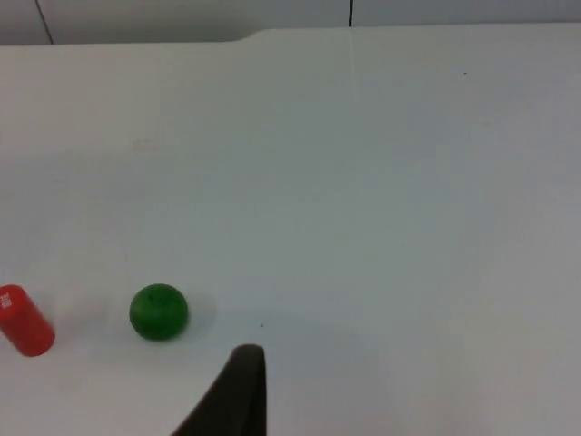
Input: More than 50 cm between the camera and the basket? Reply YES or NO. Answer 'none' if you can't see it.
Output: none
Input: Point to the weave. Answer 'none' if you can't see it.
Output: none
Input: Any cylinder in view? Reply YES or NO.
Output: YES
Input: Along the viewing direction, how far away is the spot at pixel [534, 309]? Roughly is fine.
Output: 45 cm
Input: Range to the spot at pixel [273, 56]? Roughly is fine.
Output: 69 cm
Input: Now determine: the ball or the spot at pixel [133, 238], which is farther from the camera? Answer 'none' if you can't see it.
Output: The spot at pixel [133, 238]
